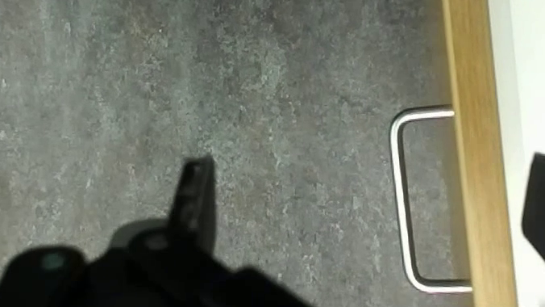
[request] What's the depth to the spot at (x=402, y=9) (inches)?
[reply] Around 40.8 inches.
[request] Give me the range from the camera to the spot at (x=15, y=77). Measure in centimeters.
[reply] Its depth is about 124.7 centimeters.
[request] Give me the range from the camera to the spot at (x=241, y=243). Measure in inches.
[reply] It's 46.7 inches away.
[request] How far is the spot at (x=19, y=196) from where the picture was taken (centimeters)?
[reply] Close to 130.3 centimeters.
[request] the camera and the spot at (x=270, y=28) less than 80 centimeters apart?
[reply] no
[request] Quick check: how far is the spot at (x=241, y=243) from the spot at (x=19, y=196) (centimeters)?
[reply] Looks like 51.7 centimeters.
